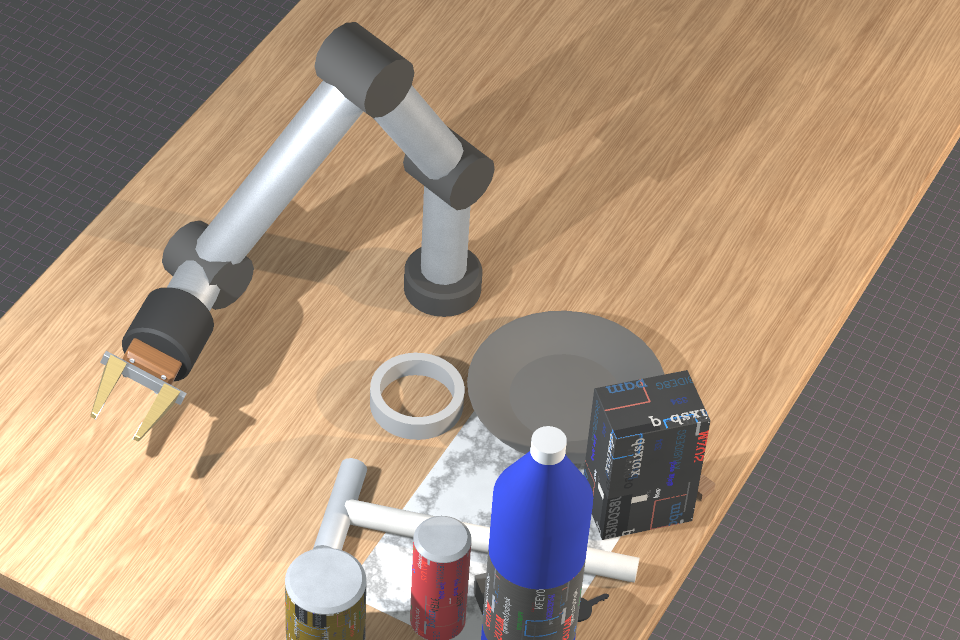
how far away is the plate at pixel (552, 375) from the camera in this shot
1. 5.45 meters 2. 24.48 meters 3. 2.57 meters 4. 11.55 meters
3. 2.57 meters
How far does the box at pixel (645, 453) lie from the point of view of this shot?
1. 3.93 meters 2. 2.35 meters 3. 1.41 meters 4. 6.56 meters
2. 2.35 meters
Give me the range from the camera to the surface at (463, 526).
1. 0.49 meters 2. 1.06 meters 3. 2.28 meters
3. 2.28 meters
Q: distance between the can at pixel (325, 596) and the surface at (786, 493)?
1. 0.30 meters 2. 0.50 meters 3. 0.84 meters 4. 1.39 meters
4. 1.39 meters
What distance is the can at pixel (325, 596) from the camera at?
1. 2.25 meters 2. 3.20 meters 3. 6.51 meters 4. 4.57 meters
1. 2.25 meters
